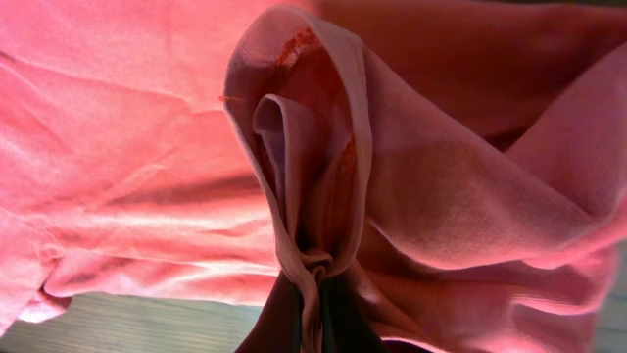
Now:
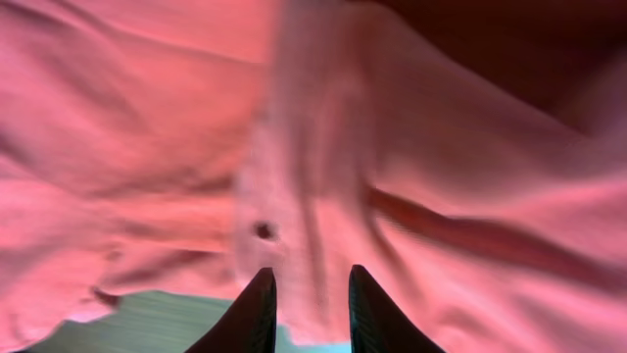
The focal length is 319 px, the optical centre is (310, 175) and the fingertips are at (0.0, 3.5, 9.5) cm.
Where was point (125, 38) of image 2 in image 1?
[40, 72]
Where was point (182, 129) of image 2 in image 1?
[97, 149]
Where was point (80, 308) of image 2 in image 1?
[31, 309]
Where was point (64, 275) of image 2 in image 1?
[9, 280]
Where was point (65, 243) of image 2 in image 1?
[6, 252]
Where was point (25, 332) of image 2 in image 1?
out of view
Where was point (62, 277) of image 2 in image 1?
[7, 281]
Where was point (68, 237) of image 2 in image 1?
[8, 247]
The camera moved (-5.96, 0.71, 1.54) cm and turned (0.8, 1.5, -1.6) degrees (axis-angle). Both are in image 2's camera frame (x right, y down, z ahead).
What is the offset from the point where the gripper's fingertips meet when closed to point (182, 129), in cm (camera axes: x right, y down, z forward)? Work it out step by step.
In image 1: (97, 149)
Lens distortion: small
With the camera's turn undone = (97, 149) rotated by (-0.8, -1.5, 1.6) degrees = (86, 147)
Parallax in x = 86 - 182 = -96 px
Pixels from centre = 86 - 310 = -224 px
Depth = (focal length × move right - pixels from centre × move ahead) / parallax = (319 × (-5.96) - (-224) × 1.54) / (-96) = (-1901.24 - (-344.96)) / (-96) = -1556.28 / (-96) = 16.2 cm
Right of the camera = (x - centre x) × depth / focal length = (182 - 310) × 16.2 / 319 = -6.5 cm
Down from the camera = (y - centre y) × depth / focal length = (129 - 175) × 16.2 / 319 = -2.3 cm
From the fingertips = (right, down, depth) - fingertips = (-6.5, -2.3, 16.2) - (0.0, 3.5, 9.5) = (-6.5, -5.8, 6.7) cm
Between the fingers? no
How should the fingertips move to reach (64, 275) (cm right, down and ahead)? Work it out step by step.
In image 1: (9, 280)
Lens distortion: small
With the camera's turn undone = (9, 280) rotated by (-0.8, -1.5, 1.6) degrees = (-12, 279)
Parallax in x = -12 - 64 = -76 px
Pixels from centre = -12 - 310 = -322 px
Depth = (focal length × move right - pixels from centre × move ahead) / parallax = (319 × (-5.96) - (-322) × 1.54) / (-76) = (-1901.24 - (-495.88)) / (-76) = -1405.36 / (-76) = 18.5 cm
Right of the camera ≈ -14.5 cm
Down from the camera ≈ 5.8 cm
From the fingertips = (right, down, depth) - fingertips = (-14.5, 5.8, 18.5) - (0.0, 3.5, 9.5) = (-14.5, 2.3, 9.0) cm
Between the fingers? no
